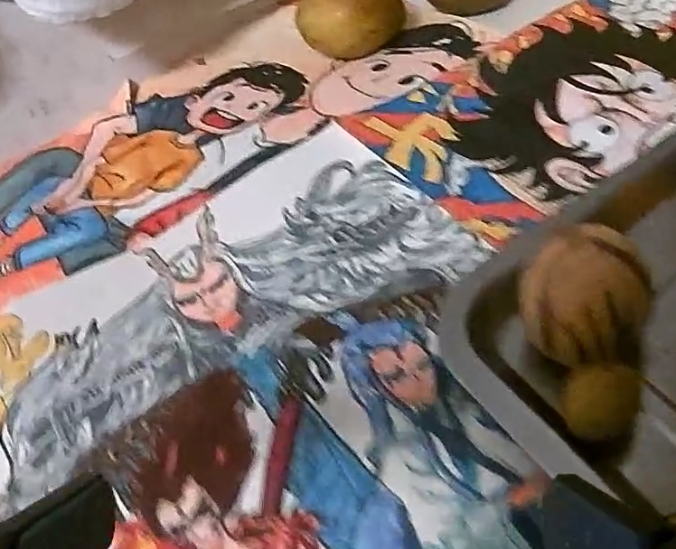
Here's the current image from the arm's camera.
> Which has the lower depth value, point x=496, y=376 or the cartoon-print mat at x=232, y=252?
point x=496, y=376
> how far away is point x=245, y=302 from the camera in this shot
29.6 cm
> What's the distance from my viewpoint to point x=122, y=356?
28.2 cm
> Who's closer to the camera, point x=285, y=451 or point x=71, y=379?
point x=285, y=451
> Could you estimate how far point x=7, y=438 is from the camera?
25.3 cm
